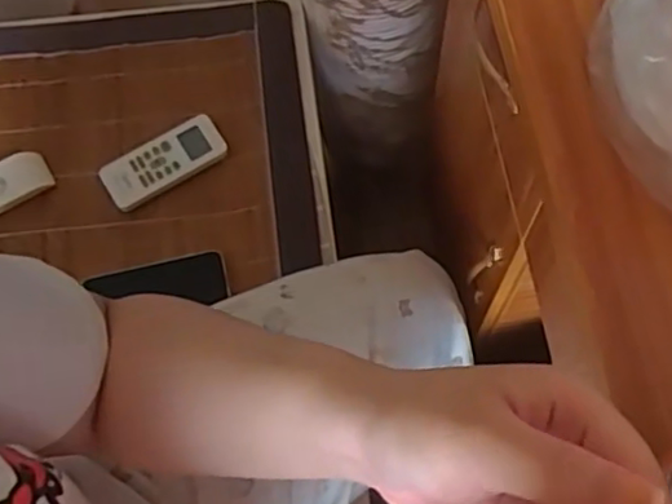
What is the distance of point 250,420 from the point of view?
1.064ft

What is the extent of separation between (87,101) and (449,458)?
73.3 cm

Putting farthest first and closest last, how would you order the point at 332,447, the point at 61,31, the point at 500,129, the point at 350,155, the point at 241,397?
the point at 350,155, the point at 61,31, the point at 500,129, the point at 241,397, the point at 332,447

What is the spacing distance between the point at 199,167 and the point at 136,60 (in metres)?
0.171

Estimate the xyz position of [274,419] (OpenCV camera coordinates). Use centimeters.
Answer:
(-2.5, 7.0, 31.1)

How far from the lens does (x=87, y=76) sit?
0.872m

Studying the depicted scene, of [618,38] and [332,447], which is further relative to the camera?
[618,38]

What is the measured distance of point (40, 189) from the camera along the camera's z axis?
2.648 feet

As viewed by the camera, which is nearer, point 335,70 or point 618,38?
point 618,38

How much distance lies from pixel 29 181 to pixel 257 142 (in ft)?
0.791

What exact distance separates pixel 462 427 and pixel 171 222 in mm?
602

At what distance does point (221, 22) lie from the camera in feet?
2.877

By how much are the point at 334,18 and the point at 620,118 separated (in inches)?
19.87

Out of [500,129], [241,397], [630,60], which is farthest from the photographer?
[500,129]

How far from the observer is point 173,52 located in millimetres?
873

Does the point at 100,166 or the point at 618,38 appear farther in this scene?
the point at 100,166

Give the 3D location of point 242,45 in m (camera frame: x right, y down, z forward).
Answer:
(-0.107, -0.237, 0.863)

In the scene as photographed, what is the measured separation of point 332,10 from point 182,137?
0.222 metres

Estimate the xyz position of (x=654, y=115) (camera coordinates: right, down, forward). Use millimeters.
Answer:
(171, -73, 390)

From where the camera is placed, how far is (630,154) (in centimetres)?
41.3

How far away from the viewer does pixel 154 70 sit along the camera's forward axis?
0.866m

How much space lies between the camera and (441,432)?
24.6 cm

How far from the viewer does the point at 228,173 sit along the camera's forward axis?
2.639ft
